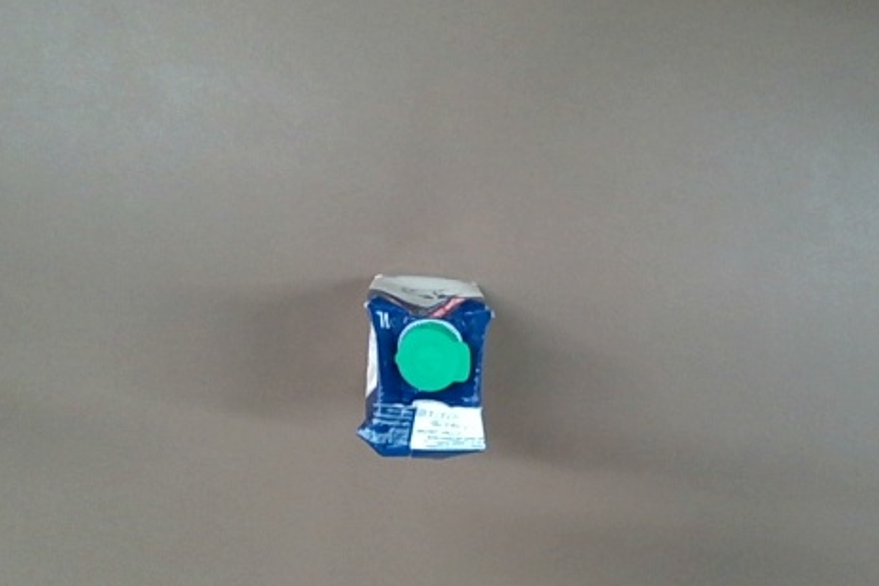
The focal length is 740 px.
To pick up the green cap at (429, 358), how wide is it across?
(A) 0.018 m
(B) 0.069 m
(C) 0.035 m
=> (C) 0.035 m
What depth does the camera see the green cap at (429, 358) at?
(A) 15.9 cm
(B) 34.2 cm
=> (B) 34.2 cm
